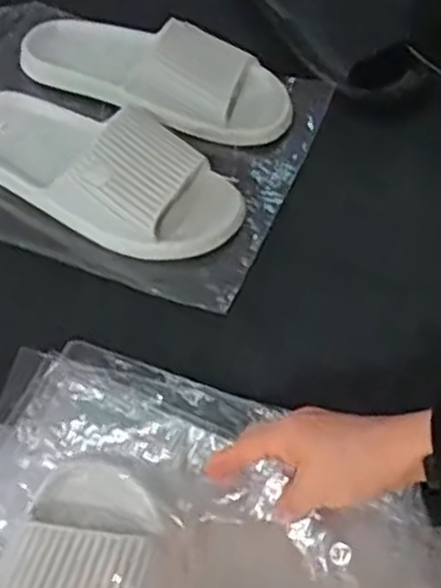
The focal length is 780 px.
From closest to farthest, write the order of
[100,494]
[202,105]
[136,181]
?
[100,494] → [136,181] → [202,105]

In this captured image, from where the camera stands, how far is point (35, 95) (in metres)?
0.780

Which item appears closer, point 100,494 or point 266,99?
point 100,494

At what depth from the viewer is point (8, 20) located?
872 millimetres

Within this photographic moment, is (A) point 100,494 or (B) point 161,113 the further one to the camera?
(B) point 161,113

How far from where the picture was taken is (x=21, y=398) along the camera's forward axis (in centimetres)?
56.7

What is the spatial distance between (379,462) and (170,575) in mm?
139

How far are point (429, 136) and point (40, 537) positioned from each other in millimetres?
573

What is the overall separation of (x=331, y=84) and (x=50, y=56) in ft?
0.960

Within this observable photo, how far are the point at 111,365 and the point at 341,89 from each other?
1.351 ft

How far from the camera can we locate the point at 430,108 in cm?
80.5

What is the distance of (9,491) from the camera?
53.5 centimetres

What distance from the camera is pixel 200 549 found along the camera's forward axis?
49.0 centimetres

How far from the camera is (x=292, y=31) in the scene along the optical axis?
0.825 metres

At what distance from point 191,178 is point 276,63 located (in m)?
0.220

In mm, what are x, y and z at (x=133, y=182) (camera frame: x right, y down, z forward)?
(-74, -96, 672)

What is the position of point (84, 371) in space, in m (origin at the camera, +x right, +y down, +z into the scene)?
(-0.096, 0.055, 0.575)

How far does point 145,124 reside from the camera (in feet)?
2.272

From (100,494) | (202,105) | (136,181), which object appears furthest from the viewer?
(202,105)

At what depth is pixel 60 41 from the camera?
2.656 ft

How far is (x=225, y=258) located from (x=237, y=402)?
0.474 feet

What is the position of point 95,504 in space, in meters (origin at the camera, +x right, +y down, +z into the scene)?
(-0.078, 0.132, 0.516)

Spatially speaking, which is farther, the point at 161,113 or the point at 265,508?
the point at 161,113
